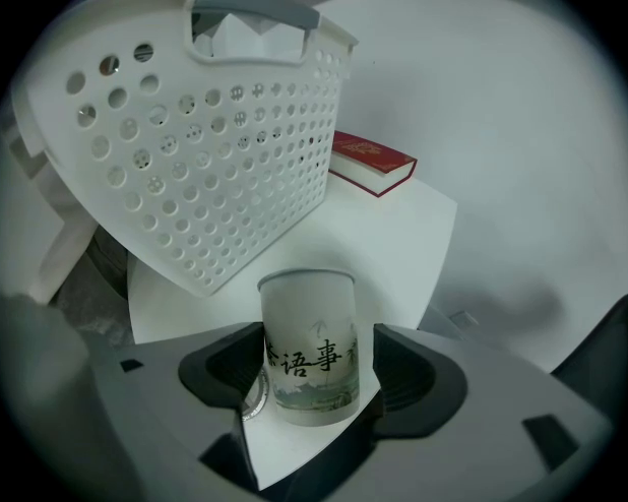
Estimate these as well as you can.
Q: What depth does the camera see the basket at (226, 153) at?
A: The depth of the basket at (226, 153) is 8.0 cm.
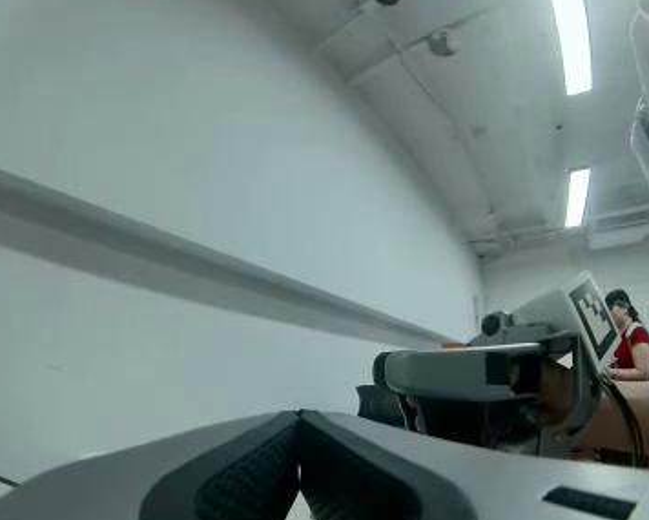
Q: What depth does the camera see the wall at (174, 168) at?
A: The depth of the wall at (174, 168) is 74.3 cm.
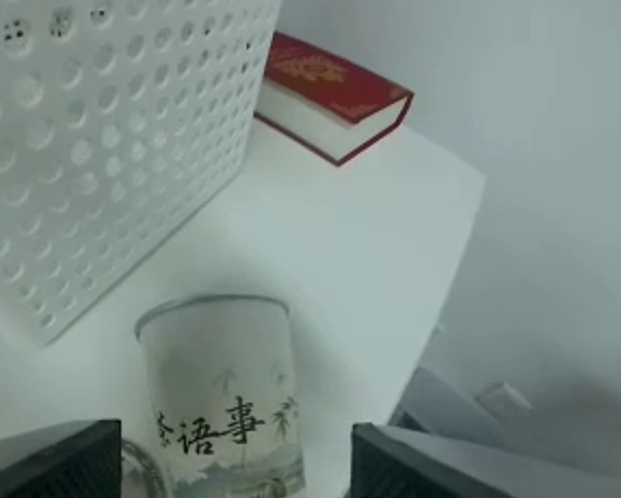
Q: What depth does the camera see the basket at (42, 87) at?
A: The depth of the basket at (42, 87) is 7.1 cm.
